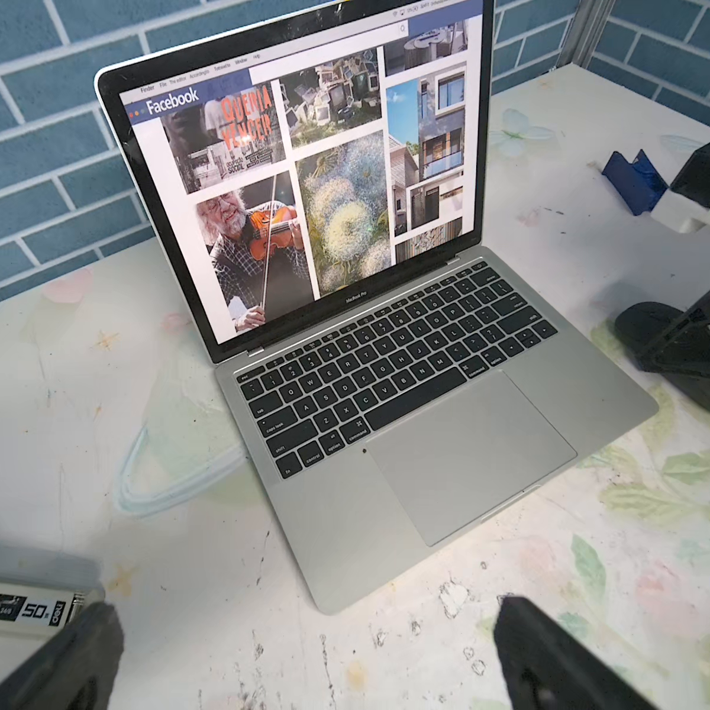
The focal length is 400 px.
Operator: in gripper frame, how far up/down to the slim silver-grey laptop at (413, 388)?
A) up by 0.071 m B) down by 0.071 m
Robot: B
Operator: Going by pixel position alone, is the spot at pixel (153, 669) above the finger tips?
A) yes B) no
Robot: B
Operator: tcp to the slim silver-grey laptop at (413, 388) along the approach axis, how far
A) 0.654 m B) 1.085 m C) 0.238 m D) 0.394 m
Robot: C
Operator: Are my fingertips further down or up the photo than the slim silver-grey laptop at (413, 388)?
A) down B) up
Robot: A
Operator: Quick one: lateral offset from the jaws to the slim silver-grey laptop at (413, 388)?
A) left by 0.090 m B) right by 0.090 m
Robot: B
